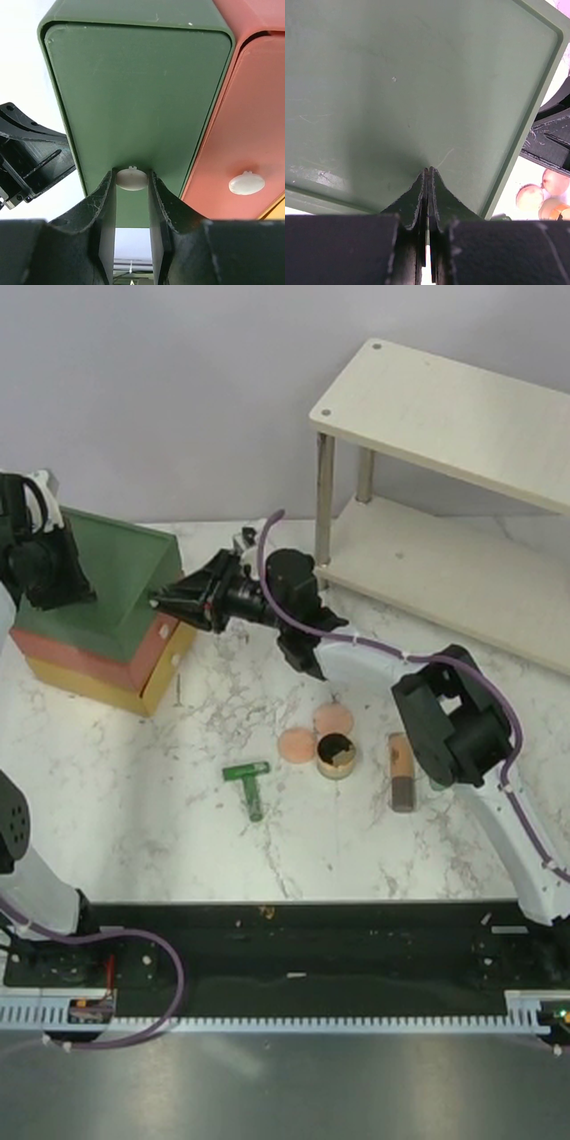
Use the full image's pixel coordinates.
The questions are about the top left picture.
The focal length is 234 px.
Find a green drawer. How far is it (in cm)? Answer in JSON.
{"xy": [137, 89], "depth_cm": 9.8}
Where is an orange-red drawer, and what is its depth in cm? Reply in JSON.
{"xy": [271, 113], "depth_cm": 10.7}
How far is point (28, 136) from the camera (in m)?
0.22
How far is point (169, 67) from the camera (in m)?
0.09
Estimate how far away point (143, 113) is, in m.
0.11
